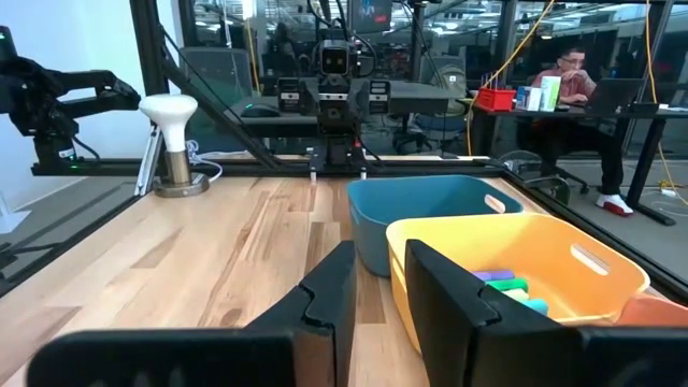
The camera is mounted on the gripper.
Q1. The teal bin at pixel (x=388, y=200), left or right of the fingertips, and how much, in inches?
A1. 2.0in to the right.

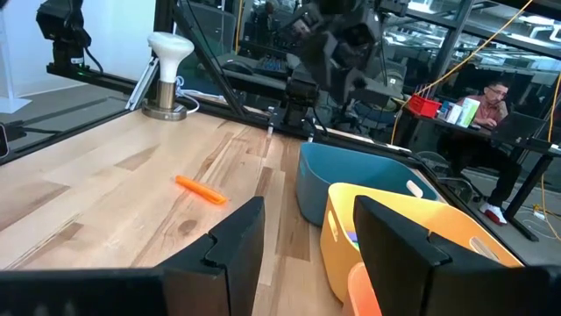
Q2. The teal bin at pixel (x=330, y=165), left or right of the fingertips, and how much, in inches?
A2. 2.9in to the right.

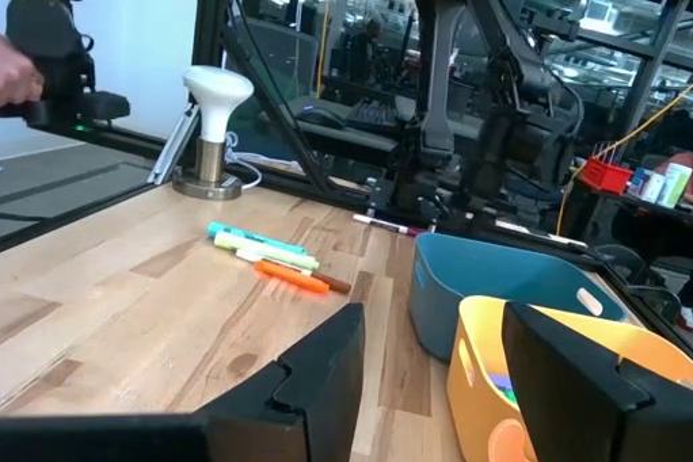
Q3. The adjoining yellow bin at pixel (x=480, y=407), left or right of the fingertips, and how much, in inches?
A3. 1.8in to the right.

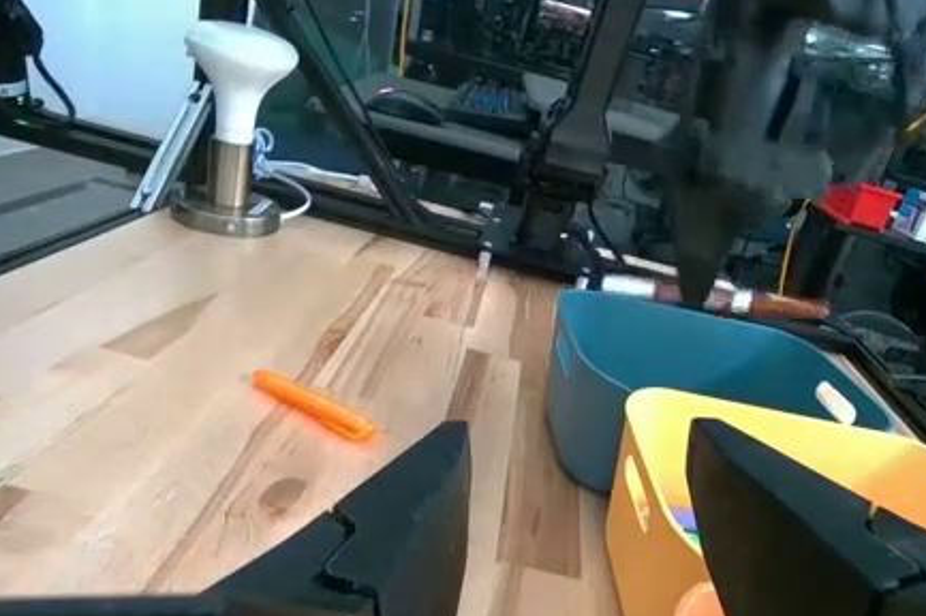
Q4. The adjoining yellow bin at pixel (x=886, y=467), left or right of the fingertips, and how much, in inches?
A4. 7.9in to the right.

